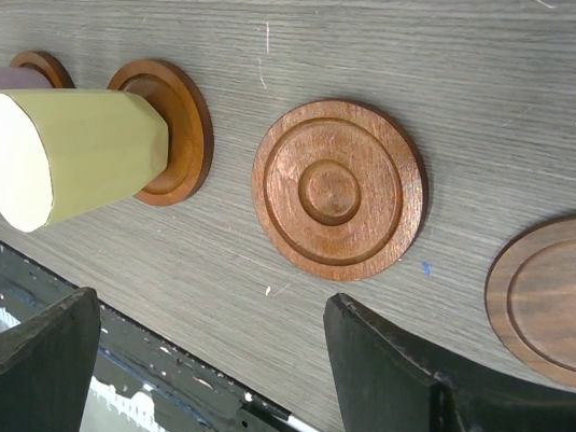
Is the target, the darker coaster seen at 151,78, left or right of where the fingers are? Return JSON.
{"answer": "left"}

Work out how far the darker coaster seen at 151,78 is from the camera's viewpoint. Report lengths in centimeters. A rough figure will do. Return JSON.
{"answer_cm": 33}

